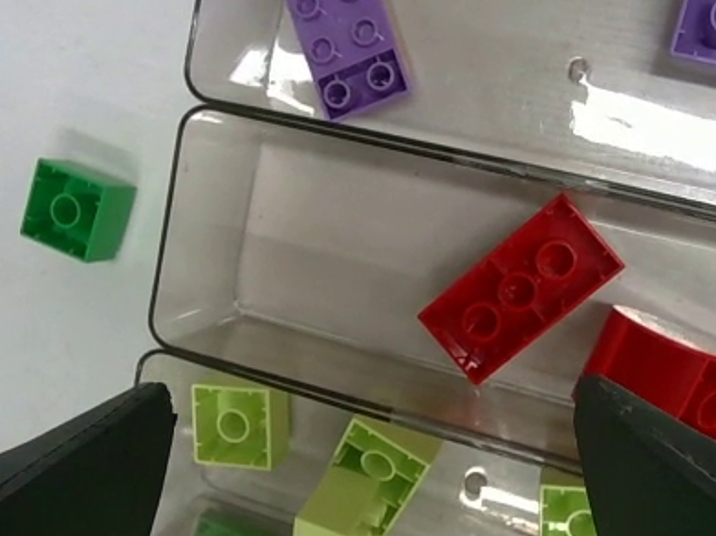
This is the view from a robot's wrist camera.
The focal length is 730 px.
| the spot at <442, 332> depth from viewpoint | 25 cm |
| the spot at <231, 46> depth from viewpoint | 27 cm |
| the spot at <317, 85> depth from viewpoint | 25 cm |
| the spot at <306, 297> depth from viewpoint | 28 cm |
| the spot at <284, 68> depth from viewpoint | 28 cm |
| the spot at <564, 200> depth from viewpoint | 23 cm |
